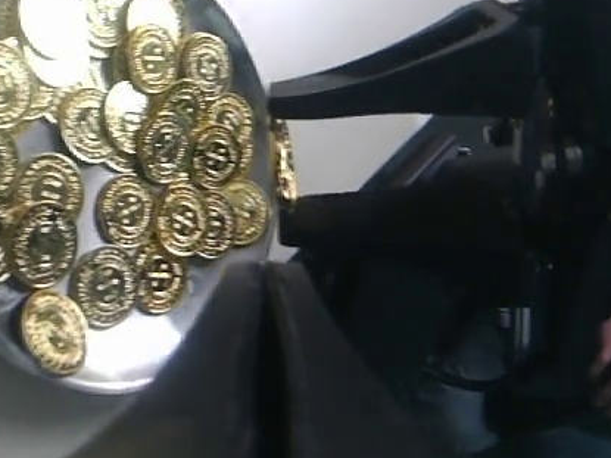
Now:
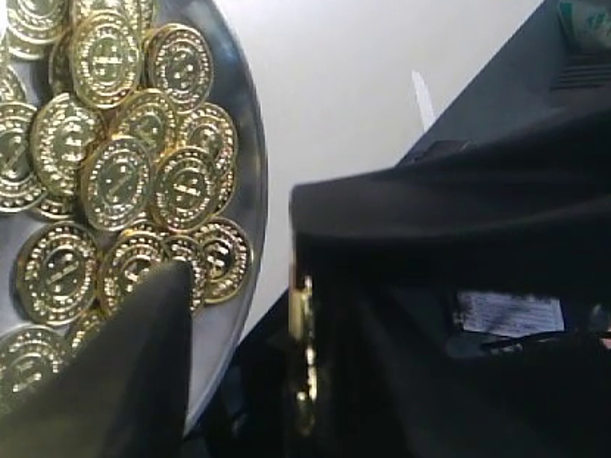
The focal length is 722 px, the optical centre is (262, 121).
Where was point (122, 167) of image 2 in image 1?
[167, 135]
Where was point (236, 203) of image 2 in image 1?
[255, 169]
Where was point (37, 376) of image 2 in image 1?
[115, 280]
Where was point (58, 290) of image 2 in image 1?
[126, 222]
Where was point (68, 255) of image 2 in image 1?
[132, 198]
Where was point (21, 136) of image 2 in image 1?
[97, 109]
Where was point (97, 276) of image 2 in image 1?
[153, 215]
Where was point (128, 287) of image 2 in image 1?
[176, 225]
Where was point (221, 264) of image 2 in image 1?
[246, 215]
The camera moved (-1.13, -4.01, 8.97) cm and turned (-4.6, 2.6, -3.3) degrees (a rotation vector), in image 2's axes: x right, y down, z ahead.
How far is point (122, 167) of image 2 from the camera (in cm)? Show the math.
Same point in image 1: (167, 135)
Lens distortion: small
With the camera's turn undone = (167, 135) rotated by (4.6, -2.6, 3.3) degrees = (134, 70)
Parallax in y = 70 - 167 = -97 px
Pixels from centre = 70 - 121 = -51 px
Depth = (focal length × move down - pixels from centre × move ahead) / parallax = (722 × (-4.01) - (-51) × 8.97) / (-97) = (-2895.22 - (-457.47)) / (-97) = -2437.75 / (-97) = 25.1 cm
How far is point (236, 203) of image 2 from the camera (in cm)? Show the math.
Same point in image 1: (255, 169)
Lens distortion: small
With the camera's turn undone = (255, 169) rotated by (4.6, -2.6, 3.3) degrees = (221, 110)
Parallax in y = 110 - 203 = -93 px
Pixels from centre = 110 - 121 = -11 px
Depth = (focal length × move down - pixels from centre × move ahead) / parallax = (722 × (-4.01) - (-11) × 8.97) / (-93) = (-2895.22 - (-98.67)) / (-93) = -2796.55 / (-93) = 30.1 cm
